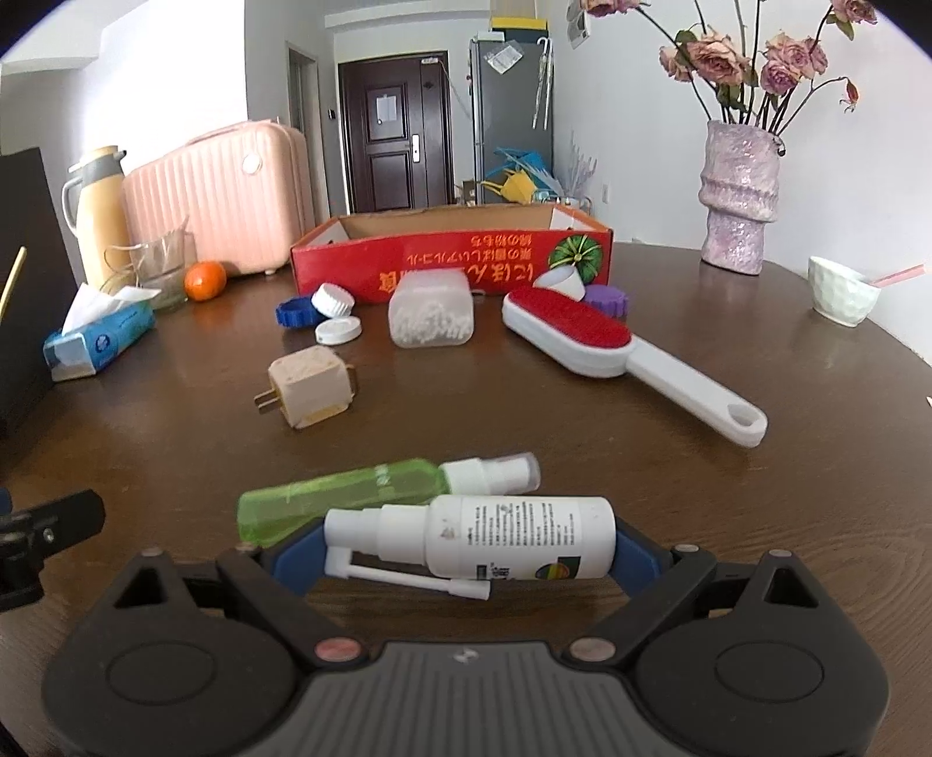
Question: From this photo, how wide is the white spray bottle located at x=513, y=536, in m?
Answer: Approx. 0.031m.

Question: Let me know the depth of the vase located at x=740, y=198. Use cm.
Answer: Approx. 48.8cm.

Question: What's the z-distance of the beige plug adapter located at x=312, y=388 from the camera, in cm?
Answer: Approx. 24.8cm.

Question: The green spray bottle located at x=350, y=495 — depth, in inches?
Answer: Approx. 6.6in.

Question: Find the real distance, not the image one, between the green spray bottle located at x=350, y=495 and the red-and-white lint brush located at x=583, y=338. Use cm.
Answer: Approx. 18.9cm.

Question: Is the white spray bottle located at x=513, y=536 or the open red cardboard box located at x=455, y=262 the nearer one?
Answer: The white spray bottle.

